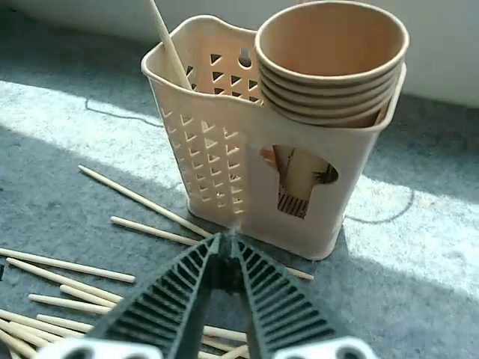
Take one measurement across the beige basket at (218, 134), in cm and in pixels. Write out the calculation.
True size ≈ 13.2 cm
Opposite edges: (157, 104), (363, 164)
Apparent size = sqrt((363 - 157)^2 + (164 - 104)^2) = 215 px
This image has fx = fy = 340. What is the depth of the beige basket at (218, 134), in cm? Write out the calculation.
Distance from the camera = focal length * true size / apparent size = 340 * 13.2 / 215 = 20.9 cm
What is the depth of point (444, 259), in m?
0.289
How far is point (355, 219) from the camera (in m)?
0.316
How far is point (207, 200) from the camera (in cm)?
29.3
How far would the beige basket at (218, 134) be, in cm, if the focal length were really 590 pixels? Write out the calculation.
Distance from the camera = focal length * true size / apparent size = 590 * 13.2 / 215 = 36.2 cm
